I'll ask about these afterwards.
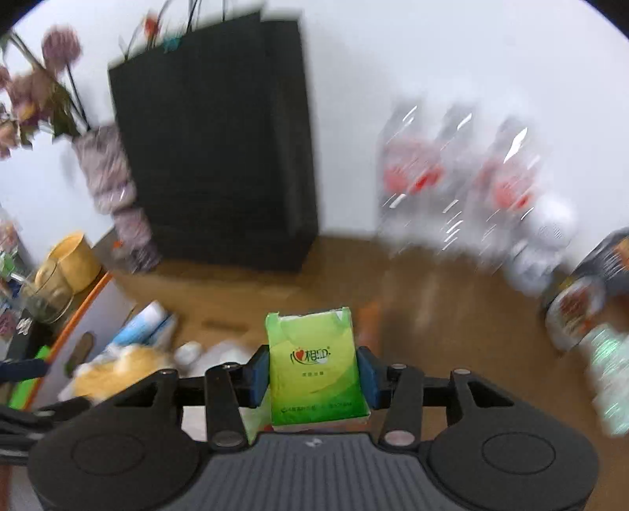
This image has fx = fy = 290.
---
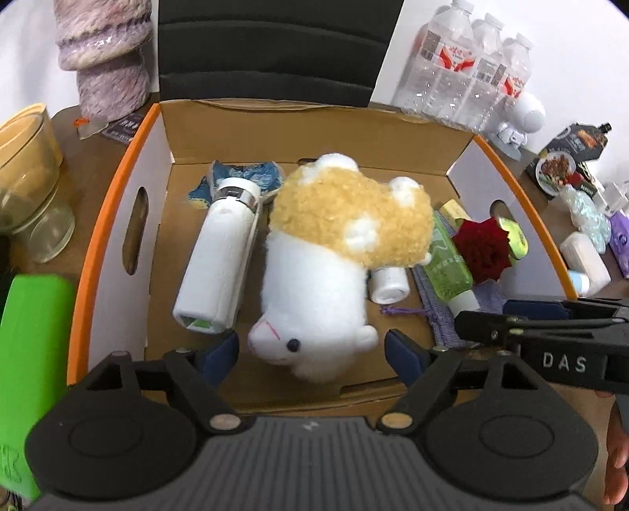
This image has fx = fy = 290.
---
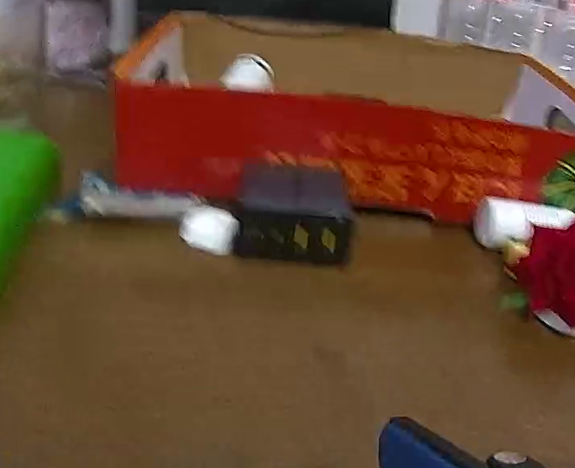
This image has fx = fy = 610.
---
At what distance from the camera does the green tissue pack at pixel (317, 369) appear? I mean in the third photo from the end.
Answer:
From where the picture was taken, the green tissue pack at pixel (317, 369) is about 118 millimeters away.
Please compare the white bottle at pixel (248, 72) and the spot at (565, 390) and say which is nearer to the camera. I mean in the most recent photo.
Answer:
Weighing the white bottle at pixel (248, 72) against the spot at (565, 390) for camera distance, the nearer is the spot at (565, 390).
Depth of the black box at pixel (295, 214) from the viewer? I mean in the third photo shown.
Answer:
The estimated depth of the black box at pixel (295, 214) from the camera is 297 millimeters.
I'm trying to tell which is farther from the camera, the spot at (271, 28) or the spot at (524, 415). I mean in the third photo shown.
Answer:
Measured from the camera, the farther of the spot at (271, 28) and the spot at (524, 415) is the spot at (271, 28).
